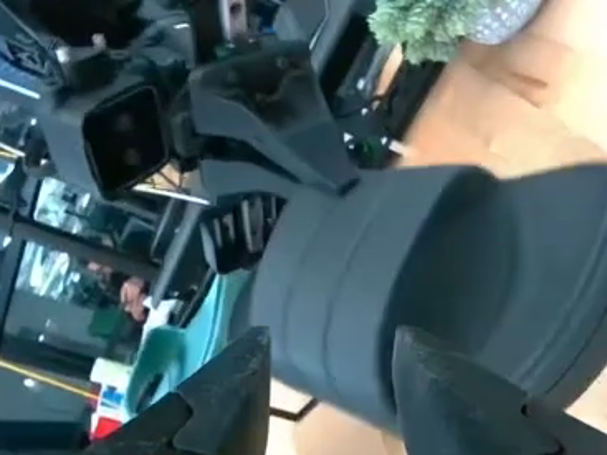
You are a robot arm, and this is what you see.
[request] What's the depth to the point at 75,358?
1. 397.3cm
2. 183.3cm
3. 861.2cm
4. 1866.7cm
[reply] 1
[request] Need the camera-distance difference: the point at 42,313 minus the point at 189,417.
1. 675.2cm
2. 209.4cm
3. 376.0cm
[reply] 3
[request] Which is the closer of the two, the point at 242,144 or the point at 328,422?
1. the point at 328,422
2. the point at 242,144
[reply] 2
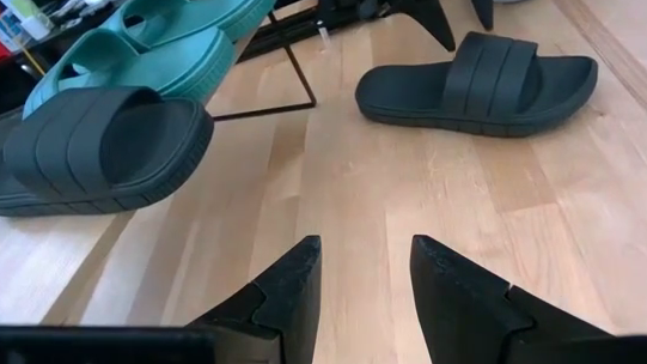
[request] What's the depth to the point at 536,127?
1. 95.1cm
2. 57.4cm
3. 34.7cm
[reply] 3
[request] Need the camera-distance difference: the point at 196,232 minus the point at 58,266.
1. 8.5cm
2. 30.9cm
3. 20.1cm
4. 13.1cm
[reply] 3
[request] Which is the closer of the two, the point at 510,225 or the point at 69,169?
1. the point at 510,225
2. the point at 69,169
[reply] 2
